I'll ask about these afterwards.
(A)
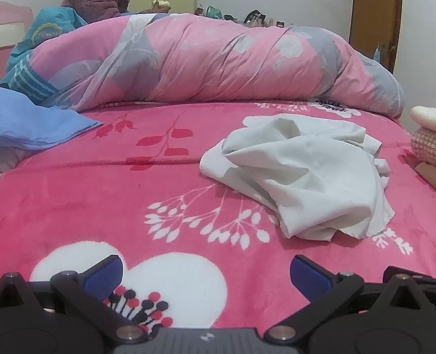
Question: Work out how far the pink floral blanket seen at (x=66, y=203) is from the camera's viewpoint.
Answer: Approximately 0.271 m.

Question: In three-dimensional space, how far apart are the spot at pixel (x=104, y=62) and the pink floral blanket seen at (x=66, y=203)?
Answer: About 0.523 m.

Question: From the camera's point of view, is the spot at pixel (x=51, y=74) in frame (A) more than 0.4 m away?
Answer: yep

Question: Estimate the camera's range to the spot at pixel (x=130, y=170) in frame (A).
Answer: Depth: 0.353 m.

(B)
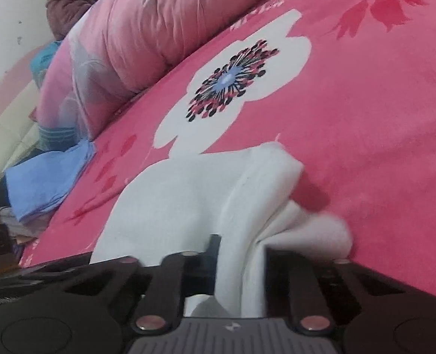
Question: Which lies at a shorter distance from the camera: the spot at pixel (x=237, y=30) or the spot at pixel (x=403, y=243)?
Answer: The spot at pixel (x=403, y=243) is in front.

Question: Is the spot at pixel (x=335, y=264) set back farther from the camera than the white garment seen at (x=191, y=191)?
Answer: nope

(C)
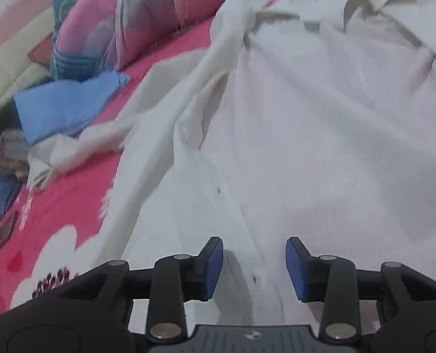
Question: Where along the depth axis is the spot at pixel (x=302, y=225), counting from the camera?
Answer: Approximately 0.162 m.

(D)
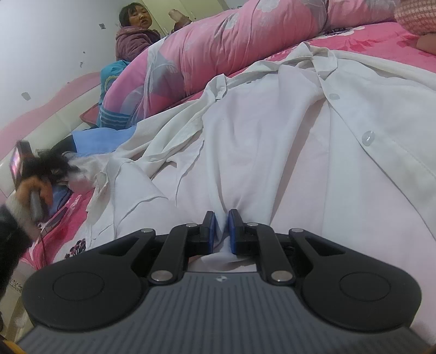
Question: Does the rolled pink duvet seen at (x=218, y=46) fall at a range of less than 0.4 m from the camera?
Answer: nope

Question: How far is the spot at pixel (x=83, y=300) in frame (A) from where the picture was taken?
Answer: About 0.068 m from the camera.

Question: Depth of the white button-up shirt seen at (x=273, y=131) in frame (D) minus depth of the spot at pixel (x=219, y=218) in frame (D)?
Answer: Looks like 0.040 m.

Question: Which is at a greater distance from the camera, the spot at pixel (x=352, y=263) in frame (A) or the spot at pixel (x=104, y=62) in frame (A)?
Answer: The spot at pixel (x=104, y=62) in frame (A), by depth.

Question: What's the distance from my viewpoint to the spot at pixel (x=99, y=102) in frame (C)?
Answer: The spot at pixel (x=99, y=102) in frame (C) sits about 0.627 m away.

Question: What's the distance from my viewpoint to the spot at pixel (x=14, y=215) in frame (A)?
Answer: Somewhere near 0.238 m.

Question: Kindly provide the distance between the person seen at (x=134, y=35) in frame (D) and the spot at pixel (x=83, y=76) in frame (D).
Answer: approx 0.792 m

